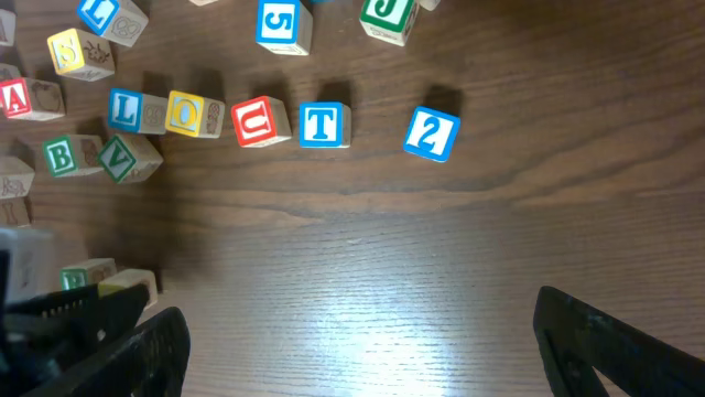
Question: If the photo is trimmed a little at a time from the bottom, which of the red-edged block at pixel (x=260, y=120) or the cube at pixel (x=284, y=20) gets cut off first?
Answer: The red-edged block

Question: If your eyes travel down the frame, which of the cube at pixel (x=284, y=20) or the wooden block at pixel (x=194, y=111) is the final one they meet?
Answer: The wooden block

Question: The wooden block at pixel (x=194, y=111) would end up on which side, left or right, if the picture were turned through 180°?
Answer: Right

